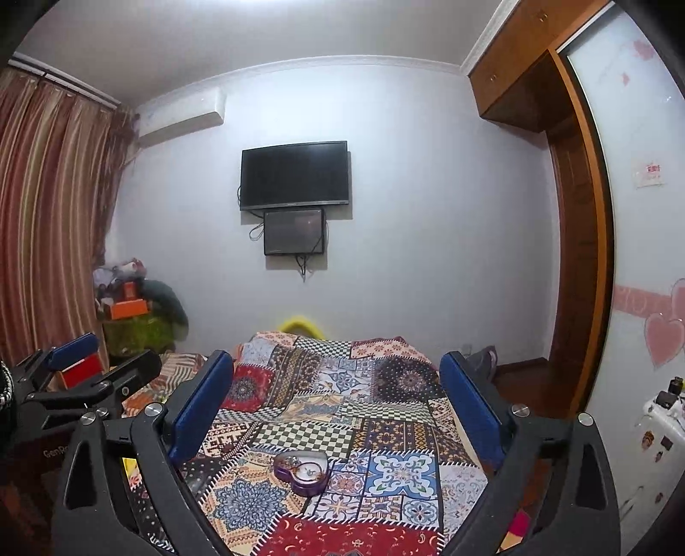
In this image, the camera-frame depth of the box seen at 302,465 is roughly 0.4 meters.
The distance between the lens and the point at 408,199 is 1.7 meters.
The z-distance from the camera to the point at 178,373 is 1.1 meters.
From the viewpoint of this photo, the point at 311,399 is 0.8 meters away.
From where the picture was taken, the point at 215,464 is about 0.4 meters away.
